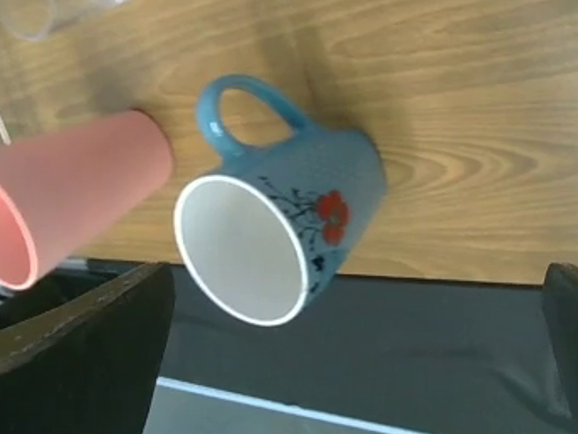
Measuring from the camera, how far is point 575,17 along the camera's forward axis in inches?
10.91

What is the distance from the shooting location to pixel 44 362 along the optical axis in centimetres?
9.3

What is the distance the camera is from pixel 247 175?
306 millimetres

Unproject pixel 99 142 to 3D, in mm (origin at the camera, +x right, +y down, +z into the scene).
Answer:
(-124, -50, 445)

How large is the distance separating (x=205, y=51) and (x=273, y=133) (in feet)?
0.225

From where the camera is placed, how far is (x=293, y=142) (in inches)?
13.68

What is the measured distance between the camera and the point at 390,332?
43.7cm

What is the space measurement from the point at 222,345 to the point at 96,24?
0.271m

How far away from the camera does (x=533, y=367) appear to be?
1.245ft

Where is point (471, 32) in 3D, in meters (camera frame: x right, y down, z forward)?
(0.089, -0.090, 0.310)

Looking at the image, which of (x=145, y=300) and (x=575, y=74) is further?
(x=575, y=74)

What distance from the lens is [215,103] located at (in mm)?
318

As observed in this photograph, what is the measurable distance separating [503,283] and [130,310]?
0.948 feet

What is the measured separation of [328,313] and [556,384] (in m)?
0.159

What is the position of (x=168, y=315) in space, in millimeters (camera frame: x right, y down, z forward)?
(-27, 22, 154)

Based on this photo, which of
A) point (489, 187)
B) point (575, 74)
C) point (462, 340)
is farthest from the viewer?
point (462, 340)

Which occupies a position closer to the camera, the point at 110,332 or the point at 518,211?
the point at 110,332

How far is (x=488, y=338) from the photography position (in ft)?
1.282

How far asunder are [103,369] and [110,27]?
1.307 feet

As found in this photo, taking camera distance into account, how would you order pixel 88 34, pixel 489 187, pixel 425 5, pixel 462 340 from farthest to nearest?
pixel 88 34 → pixel 462 340 → pixel 489 187 → pixel 425 5

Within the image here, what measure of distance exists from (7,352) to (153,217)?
45.3 cm

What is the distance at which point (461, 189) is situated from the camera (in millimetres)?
356

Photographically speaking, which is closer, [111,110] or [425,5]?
[425,5]
